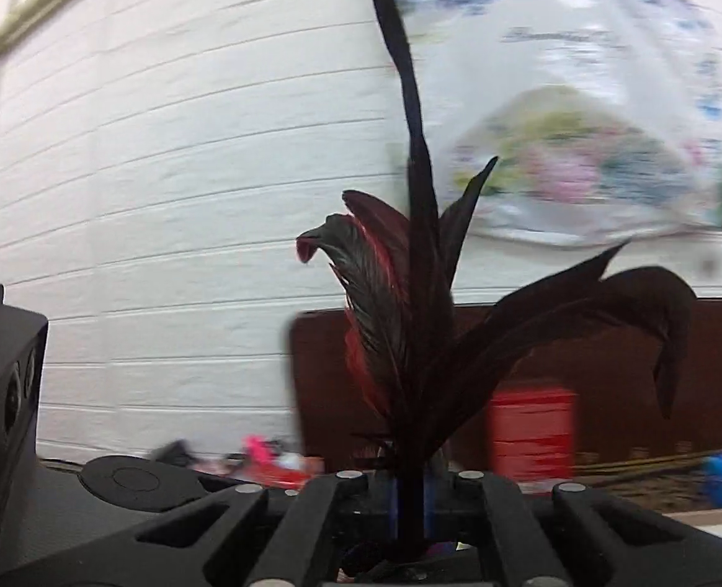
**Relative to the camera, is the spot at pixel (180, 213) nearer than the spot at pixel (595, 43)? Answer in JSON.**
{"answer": false}

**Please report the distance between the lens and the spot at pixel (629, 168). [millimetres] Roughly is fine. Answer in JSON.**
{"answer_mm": 399}

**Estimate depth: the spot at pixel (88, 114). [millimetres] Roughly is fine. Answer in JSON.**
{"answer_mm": 547}

